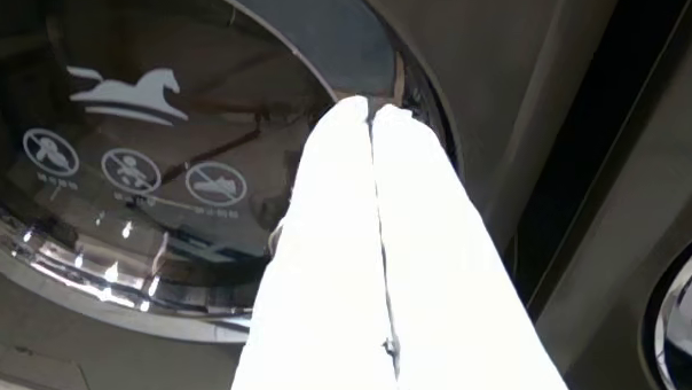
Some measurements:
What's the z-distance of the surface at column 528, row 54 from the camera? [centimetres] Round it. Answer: Depth: 49cm.
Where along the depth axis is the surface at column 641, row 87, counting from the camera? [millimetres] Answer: Its depth is about 538mm.
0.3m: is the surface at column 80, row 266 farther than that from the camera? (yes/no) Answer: Yes
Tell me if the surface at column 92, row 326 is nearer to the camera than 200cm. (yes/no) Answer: Yes
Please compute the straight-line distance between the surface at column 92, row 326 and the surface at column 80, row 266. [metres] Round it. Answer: Just about 0.13m.
